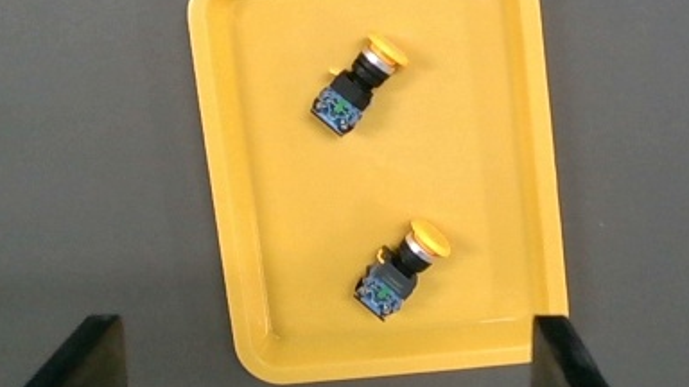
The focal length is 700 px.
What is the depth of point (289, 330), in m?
0.58
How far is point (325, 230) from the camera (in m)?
0.57
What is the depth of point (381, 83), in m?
0.53
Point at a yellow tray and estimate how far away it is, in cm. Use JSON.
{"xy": [449, 147], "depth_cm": 55.7}
